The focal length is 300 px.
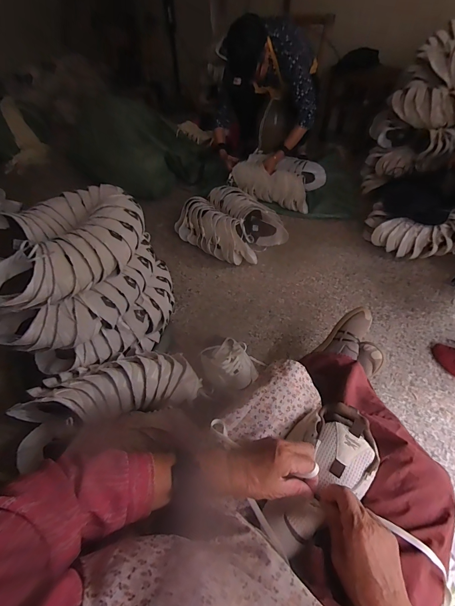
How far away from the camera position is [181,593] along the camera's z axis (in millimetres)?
239

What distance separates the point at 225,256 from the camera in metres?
1.293

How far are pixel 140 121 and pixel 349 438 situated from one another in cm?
167.3

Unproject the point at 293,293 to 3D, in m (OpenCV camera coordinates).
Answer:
(0.267, -0.040, 1.202)

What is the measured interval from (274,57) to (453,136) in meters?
0.916

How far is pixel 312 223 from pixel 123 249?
1.059 meters

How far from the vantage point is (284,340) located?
1065 millimetres

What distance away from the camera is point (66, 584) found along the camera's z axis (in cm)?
21.7

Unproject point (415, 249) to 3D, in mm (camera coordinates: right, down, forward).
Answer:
(795, -226, 1259)

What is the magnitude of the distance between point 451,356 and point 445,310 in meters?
0.235

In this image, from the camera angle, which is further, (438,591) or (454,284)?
(454,284)

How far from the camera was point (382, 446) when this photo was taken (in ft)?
1.527

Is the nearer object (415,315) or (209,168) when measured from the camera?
(415,315)

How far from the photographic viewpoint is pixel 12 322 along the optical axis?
83.1cm

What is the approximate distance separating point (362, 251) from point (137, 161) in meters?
1.215

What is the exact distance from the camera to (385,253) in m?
1.338

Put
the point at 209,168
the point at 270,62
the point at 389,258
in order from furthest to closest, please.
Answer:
1. the point at 209,168
2. the point at 270,62
3. the point at 389,258

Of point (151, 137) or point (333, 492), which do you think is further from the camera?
point (151, 137)

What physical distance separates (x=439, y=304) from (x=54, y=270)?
4.260 feet

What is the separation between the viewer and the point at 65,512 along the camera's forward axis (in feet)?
0.950

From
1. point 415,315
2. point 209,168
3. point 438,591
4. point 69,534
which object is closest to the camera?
point 69,534

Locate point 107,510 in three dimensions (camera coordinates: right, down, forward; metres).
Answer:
(-0.132, 0.230, 0.329)

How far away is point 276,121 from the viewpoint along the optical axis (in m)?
1.690
